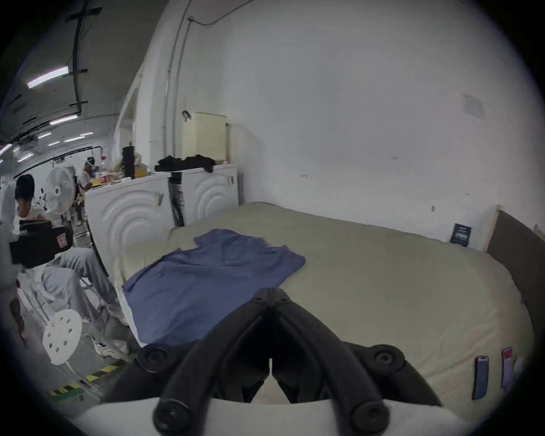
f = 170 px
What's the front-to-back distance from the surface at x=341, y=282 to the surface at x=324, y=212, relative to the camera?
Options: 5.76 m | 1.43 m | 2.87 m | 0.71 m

0.71 m

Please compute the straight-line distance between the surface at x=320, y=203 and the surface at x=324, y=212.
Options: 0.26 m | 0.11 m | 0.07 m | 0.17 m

0.07 m

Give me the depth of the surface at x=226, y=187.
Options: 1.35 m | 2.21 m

1.35 m

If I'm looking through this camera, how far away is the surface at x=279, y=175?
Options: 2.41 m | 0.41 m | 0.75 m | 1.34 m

1.34 m

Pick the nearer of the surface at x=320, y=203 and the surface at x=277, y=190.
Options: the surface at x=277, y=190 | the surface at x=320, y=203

the surface at x=320, y=203

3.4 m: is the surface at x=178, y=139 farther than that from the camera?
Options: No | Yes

No

